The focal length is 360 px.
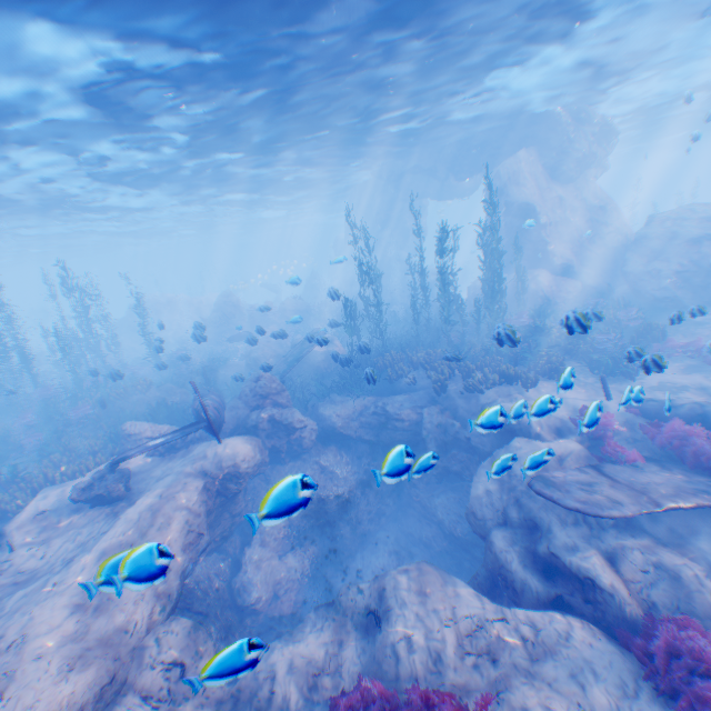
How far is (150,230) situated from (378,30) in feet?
134

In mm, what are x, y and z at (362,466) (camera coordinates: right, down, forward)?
(297, 4543, 14609)

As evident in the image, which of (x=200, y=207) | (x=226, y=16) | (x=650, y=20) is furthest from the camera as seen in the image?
(x=200, y=207)

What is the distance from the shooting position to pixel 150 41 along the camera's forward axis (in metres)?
10.0

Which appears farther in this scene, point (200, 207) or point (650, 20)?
point (200, 207)

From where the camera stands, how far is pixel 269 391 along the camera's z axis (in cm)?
1414

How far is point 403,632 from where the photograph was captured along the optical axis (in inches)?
258

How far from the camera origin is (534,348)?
14.7 m

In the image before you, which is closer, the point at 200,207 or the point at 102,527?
the point at 102,527

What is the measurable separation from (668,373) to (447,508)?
9.77 metres

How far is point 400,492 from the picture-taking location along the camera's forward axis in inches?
596

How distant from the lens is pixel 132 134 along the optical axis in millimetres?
15836

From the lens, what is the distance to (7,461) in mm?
15383

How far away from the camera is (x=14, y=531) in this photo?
372 inches

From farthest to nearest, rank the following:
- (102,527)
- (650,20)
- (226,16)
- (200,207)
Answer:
(200,207), (650,20), (226,16), (102,527)

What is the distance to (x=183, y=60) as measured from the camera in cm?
1116

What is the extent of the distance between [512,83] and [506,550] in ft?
67.3

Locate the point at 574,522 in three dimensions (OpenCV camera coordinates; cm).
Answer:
(489, 372, 792)

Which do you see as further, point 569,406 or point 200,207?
point 200,207

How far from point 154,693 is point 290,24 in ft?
52.6

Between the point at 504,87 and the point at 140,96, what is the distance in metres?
16.4

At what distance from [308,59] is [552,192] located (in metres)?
17.8

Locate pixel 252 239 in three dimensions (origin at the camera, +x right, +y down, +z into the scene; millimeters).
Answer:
(-22800, -25758, 78875)
